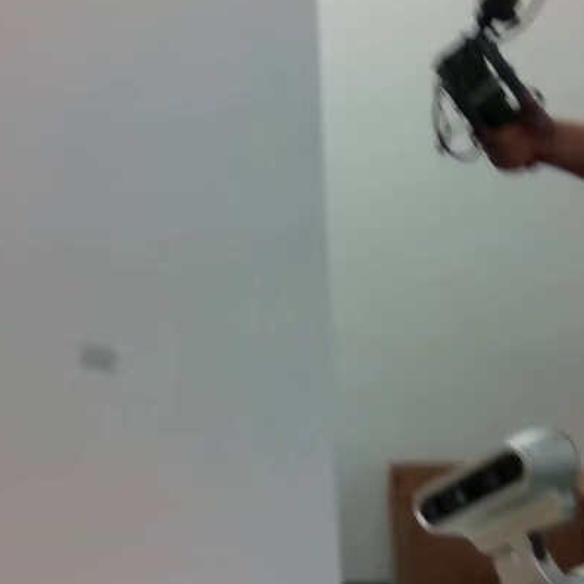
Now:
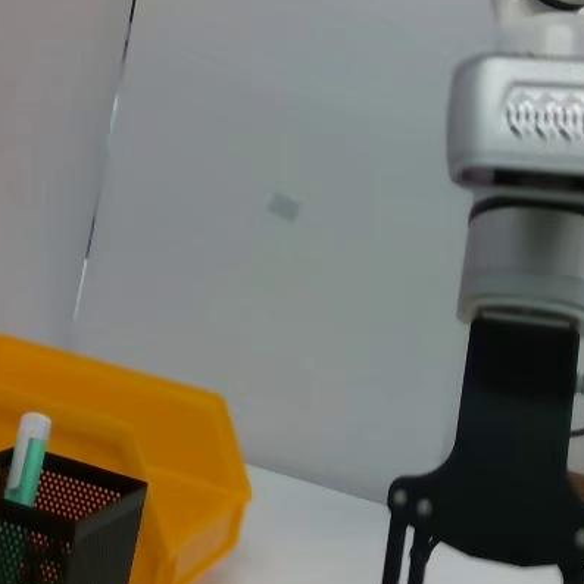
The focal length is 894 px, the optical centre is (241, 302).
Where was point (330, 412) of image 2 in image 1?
[213, 573]
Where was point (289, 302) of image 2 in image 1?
[136, 463]
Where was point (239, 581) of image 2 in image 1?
out of view
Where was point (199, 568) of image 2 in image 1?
out of view
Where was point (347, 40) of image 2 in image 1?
[128, 159]
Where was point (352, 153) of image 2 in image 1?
[165, 282]
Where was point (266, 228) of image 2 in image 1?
[89, 387]
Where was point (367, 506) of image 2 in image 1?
out of view
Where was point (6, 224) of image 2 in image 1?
out of view
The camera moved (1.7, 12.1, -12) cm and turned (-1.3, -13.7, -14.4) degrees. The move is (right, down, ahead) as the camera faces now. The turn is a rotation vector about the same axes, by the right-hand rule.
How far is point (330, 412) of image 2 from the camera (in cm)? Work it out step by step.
Match in image 1: (213, 573)
Lens distortion: small
Corrected for the turn = (213, 573) rotated by (1.3, 13.7, 14.4) degrees = (361, 566)
Disparity in y = 566 - 412 = 154 px
Pixels from centre = 566 - 302 = 264 px
Depth = (focal length * move down - pixels from centre * move ahead) / disparity = (894 * 12.1 - 264 * (-12)) / 154 = (10817.4 - (-3168)) / 154 = 13985.4 / 154 = 90.8 cm
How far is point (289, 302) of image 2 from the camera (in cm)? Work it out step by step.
Match in image 1: (136, 463)
Lens distortion: small
Corrected for the turn = (136, 463) rotated by (1.3, 13.7, 14.4) degrees = (314, 437)
Disparity in y = 437 - 302 = 135 px
Pixels from centre = 437 - 302 = 135 px
Depth = (focal length * move down - pixels from centre * move ahead) / disparity = (894 * 12.1 - 135 * (-12)) / 135 = (10817.4 - (-1620)) / 135 = 12437.4 / 135 = 92.1 cm
